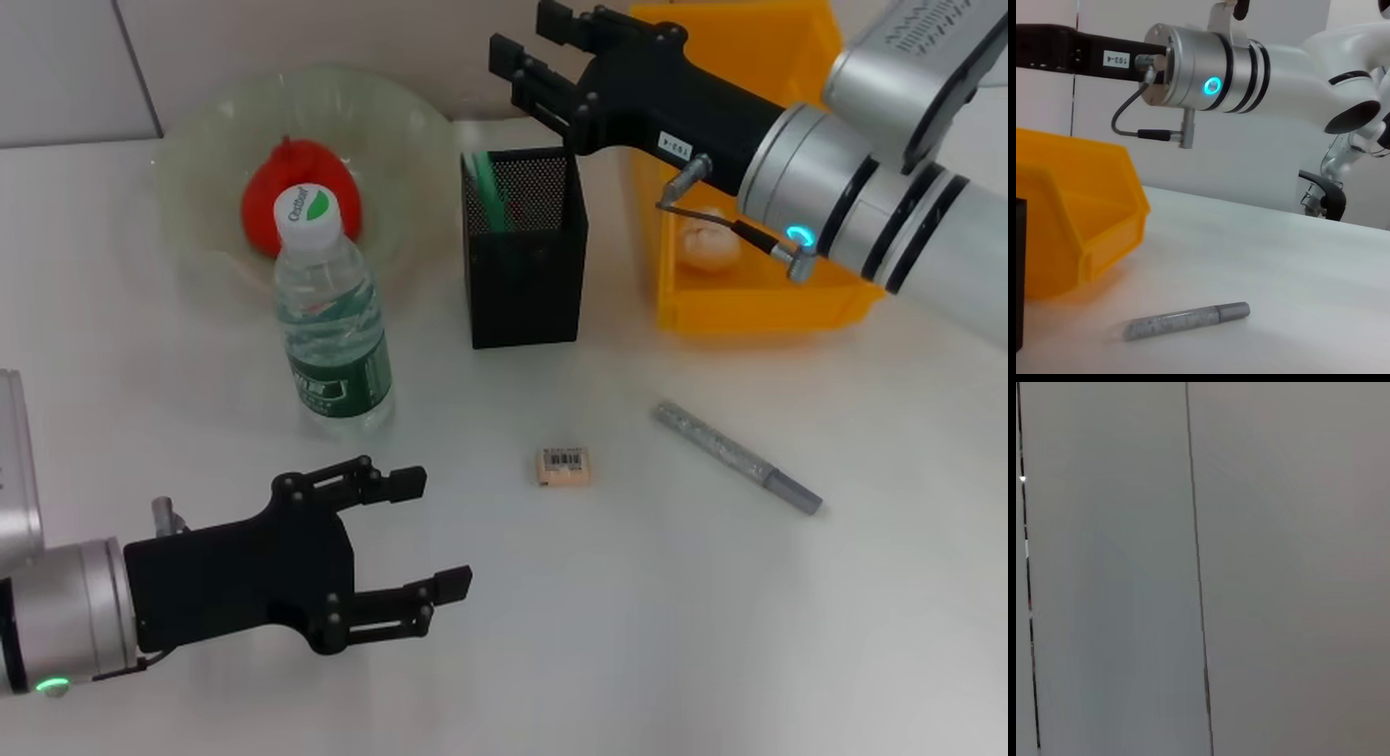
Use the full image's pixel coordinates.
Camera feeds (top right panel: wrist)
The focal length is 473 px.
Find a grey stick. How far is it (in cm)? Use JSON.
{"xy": [1185, 321], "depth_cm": 38.0}
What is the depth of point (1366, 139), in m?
1.857
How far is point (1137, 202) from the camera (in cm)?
47.8
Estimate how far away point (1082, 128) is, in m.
0.852
